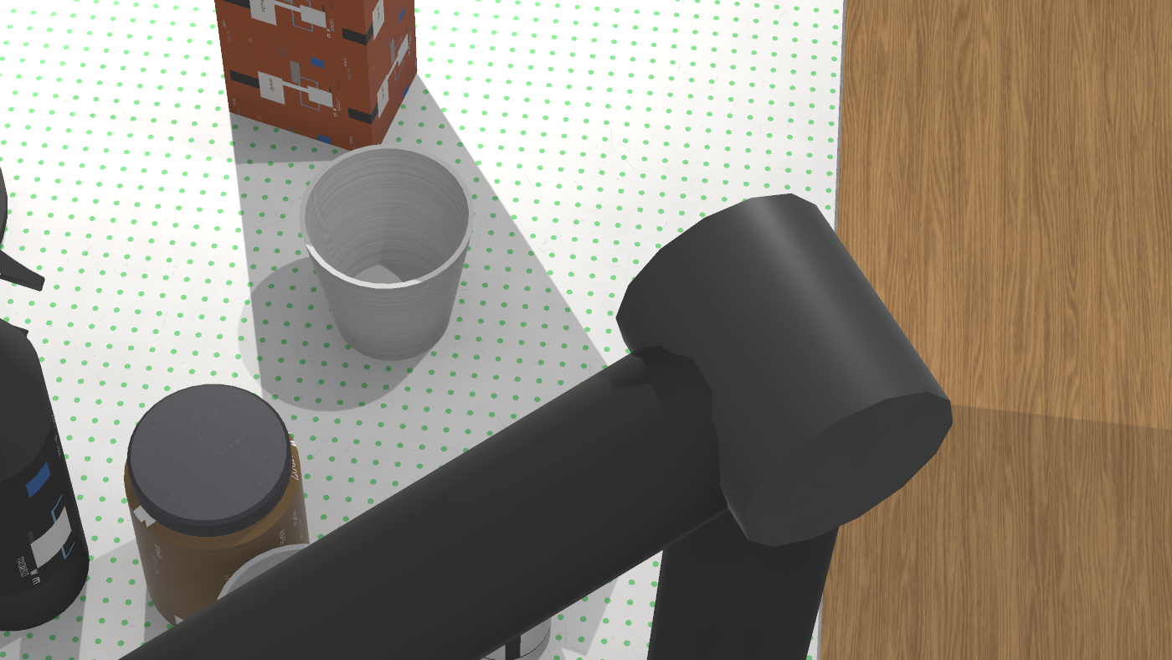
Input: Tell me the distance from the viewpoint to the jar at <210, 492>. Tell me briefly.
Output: Around 1.39 m.
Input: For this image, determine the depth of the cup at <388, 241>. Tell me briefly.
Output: Around 1.60 m.
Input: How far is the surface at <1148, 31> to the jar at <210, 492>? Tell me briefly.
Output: That's roughly 1.47 m.
